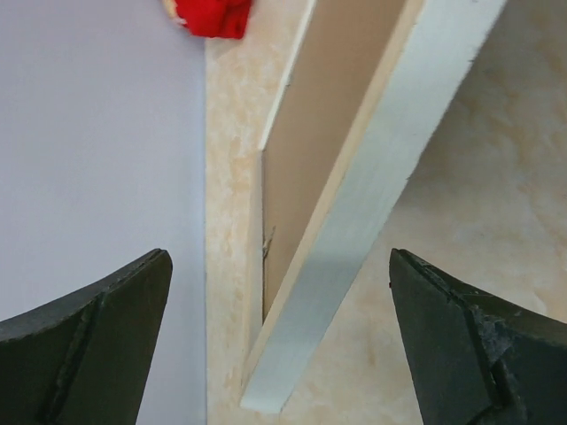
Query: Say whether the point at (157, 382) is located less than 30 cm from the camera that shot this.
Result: No
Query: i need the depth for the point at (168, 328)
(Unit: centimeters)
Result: I'd estimate 59.2 cm.
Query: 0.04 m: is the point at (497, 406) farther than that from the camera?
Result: Yes
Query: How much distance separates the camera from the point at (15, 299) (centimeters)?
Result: About 46.2 cm.
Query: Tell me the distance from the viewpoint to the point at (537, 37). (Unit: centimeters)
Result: Maybe 25.1 cm.
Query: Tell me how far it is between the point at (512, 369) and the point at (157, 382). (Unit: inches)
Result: Around 24.0 in, point to point.
